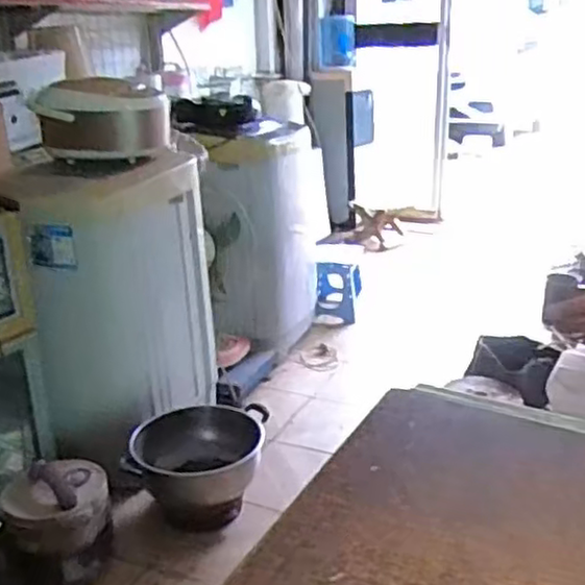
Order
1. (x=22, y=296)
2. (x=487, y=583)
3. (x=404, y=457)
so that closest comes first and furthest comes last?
(x=487, y=583), (x=404, y=457), (x=22, y=296)

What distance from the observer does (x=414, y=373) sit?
258.6cm

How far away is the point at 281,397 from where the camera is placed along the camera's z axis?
2.366 metres

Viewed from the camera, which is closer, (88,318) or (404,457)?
(404,457)

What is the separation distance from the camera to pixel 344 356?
265.7 cm

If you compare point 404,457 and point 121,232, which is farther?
point 121,232

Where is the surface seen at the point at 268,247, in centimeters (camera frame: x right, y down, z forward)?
(-7.8, -14.6, 236.6)

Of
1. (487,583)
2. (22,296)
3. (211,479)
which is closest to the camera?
(487,583)

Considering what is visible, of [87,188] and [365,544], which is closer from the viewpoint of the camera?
[365,544]

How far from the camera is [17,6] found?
6.975 ft

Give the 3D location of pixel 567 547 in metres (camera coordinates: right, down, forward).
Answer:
(0.192, 0.178, 0.509)

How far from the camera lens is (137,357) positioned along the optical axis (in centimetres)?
177.4

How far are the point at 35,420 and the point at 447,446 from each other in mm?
1265

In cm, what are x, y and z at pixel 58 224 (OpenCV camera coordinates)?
(-52.6, -15.3, 163.0)

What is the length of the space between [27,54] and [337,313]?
1.489 meters

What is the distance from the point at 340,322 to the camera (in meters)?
2.957

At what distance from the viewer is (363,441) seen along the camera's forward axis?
64.6cm

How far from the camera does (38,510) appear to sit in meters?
1.473

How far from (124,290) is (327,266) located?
4.417ft

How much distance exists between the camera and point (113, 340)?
5.749 feet

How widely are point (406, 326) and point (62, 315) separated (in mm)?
1617

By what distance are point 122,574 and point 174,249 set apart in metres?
0.775

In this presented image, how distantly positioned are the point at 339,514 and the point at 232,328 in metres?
1.855
